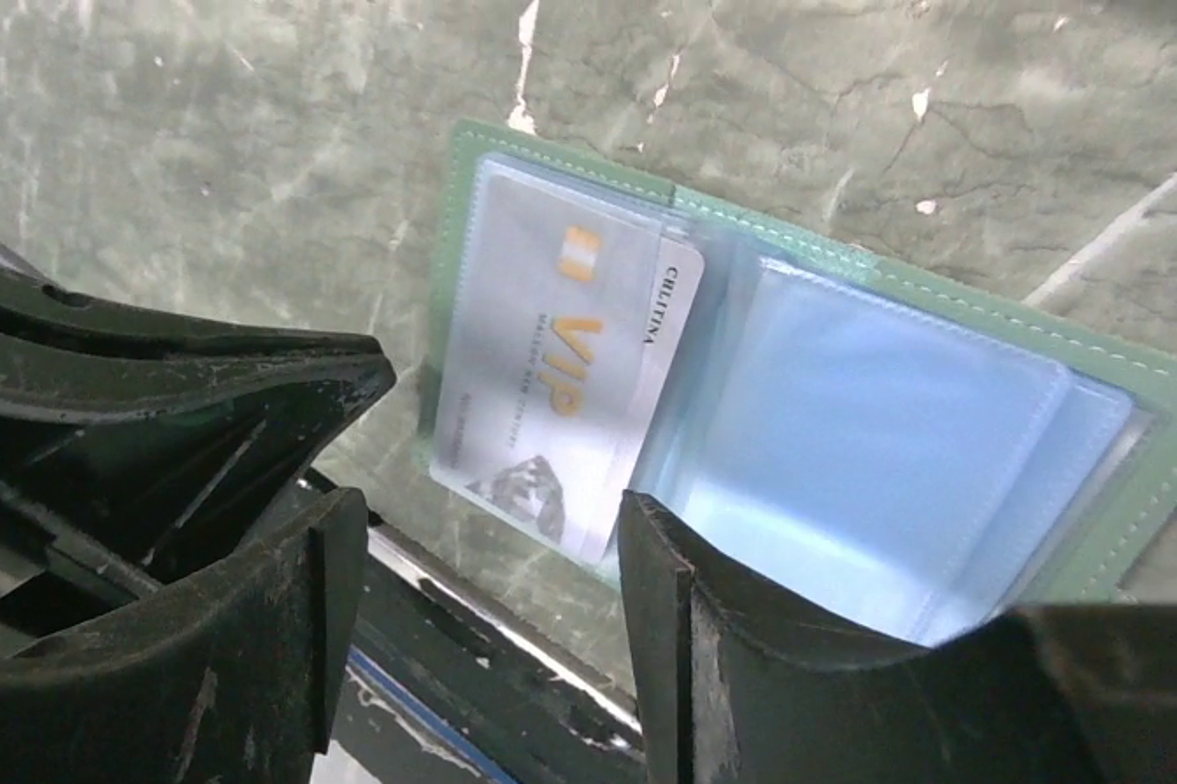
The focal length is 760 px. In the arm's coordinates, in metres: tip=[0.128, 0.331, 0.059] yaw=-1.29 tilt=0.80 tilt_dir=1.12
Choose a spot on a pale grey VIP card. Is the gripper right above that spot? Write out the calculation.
Pale grey VIP card: at (541, 377)
Spot straight below the gripper: (605, 445)
Error right in the image ≈ -0.017 m
Error up in the image ≈ 0.013 m
Image right, in the arm's axes = (cos(yaw), sin(yaw)) = (cos(-1.29), sin(-1.29)) = (0.277, -0.961)
Image up, in the arm's axes = (-sin(yaw), cos(yaw)) = (0.961, 0.277)
Move = error right × image right + error up × image up = -0.017 × (0.277, -0.961) + 0.013 × (0.961, 0.277) = (0.008, 0.020) m
New position = tip + move = (0.128, 0.331) + (0.008, 0.020) = (0.136, 0.351) m
Distance to move = √(0.008² + 0.020²) = 0.022 m
Lined up (within 0.02 m)? 0.022 ≥ 0.02, so no
